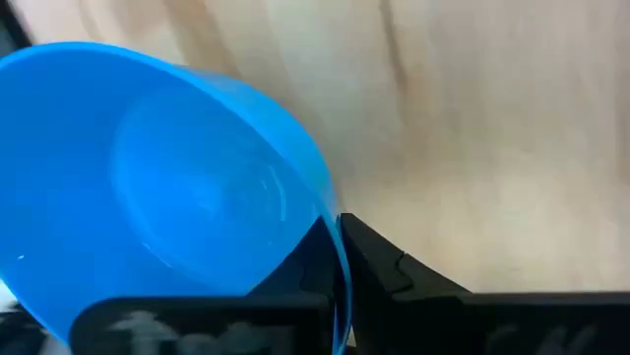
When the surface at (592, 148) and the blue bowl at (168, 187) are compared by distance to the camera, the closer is the surface at (592, 148).
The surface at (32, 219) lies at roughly 11.5 cm from the camera.
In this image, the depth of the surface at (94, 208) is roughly 13.1 cm.
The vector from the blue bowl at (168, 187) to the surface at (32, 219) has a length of 4.7 cm.
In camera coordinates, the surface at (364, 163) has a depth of 11.9 cm.
